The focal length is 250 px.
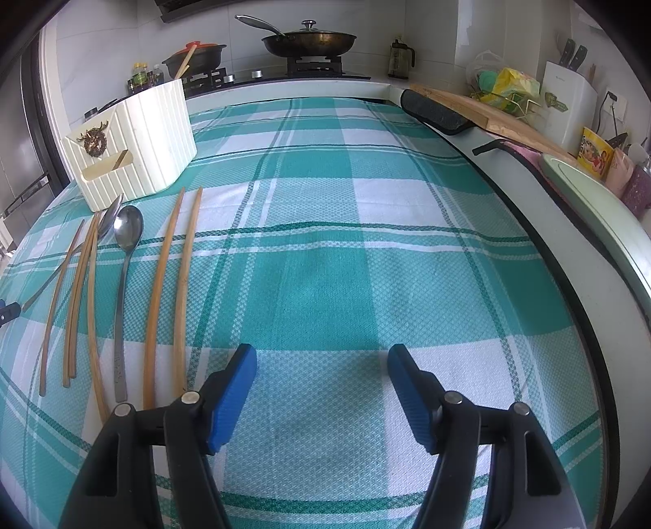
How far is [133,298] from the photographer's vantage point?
0.471ft

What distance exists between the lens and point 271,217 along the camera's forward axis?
19.2 cm

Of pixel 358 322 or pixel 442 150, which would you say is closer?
pixel 358 322

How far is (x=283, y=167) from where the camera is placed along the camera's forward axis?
0.811ft

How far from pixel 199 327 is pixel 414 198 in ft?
0.66

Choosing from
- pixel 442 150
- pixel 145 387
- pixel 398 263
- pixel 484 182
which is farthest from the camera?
pixel 442 150

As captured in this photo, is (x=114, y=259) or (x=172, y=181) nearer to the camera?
(x=114, y=259)

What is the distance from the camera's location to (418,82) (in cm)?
67.9

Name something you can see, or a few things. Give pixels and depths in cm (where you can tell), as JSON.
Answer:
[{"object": "cutting board", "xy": [483, 109]}, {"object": "frying pan", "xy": [309, 41]}, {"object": "teal plaid tablecloth", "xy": [346, 265], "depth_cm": 15.8}, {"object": "cream ribbed utensil holder", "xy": [134, 147], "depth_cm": 18.3}]

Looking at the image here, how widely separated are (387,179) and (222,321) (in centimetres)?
20.1

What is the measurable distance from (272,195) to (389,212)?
0.10m

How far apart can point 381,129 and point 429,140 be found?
81 millimetres

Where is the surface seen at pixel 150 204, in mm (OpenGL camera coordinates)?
(-190, 85, -222)

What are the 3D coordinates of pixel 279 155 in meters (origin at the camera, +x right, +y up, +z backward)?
(-0.049, 0.150, -0.268)

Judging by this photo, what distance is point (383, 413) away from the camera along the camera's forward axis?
0.10m

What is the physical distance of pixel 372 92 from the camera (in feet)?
1.62

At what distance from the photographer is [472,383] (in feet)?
0.35

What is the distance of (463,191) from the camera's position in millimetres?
226
